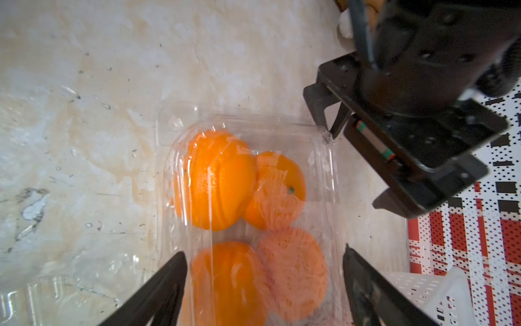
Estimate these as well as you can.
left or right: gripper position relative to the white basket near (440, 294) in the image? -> Left.
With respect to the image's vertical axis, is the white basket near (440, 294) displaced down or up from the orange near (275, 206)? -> Down.
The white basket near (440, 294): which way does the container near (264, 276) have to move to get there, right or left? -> Right.
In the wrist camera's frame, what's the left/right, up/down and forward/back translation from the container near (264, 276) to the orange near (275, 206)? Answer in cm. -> Right 1.0 cm; up 5.2 cm; forward 1.5 cm.
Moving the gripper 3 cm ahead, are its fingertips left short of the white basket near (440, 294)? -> Yes.
